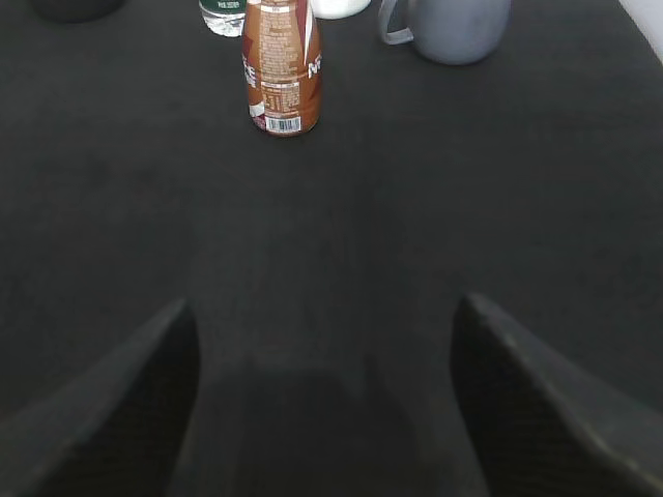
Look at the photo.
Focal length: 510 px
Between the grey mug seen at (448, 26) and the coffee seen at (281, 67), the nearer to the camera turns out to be the coffee.
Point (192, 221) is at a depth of 30 cm.
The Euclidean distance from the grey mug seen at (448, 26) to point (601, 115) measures 13 cm.
